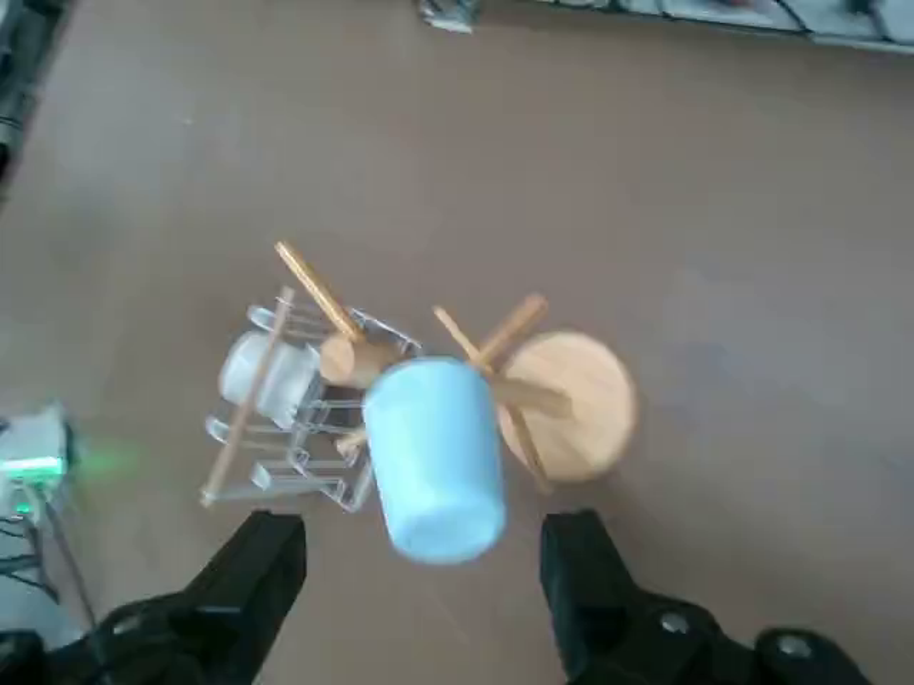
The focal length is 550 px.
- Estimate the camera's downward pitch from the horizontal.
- 58 deg
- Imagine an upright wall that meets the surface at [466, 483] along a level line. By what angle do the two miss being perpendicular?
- 59 deg
